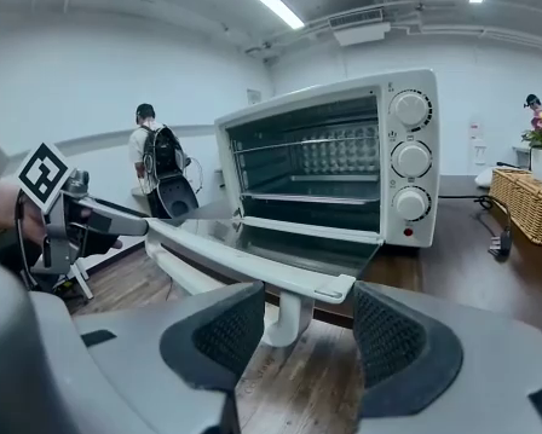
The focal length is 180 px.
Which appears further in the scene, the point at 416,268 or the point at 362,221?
the point at 362,221

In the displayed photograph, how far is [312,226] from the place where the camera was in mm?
339

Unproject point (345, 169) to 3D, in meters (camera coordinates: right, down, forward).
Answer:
(0.208, -0.133, 0.474)

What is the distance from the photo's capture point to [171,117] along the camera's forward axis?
227.4cm

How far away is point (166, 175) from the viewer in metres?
1.470

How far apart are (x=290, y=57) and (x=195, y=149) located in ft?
9.654

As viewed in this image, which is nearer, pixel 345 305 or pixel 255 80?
pixel 345 305

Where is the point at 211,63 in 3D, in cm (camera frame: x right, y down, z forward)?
(-113.7, -250.5, 247.5)

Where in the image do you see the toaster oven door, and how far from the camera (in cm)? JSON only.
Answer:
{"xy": [286, 244], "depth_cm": 29.5}

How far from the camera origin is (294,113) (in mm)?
278

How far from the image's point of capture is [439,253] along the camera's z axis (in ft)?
0.702

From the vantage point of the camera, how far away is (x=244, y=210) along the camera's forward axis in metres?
0.447

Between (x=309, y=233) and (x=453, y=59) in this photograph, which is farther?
(x=453, y=59)

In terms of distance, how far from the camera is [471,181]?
422mm

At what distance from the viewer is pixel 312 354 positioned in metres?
0.758

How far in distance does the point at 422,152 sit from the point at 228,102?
3.529 m

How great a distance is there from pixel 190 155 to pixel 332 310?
297.2 centimetres

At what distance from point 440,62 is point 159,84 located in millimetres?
4505
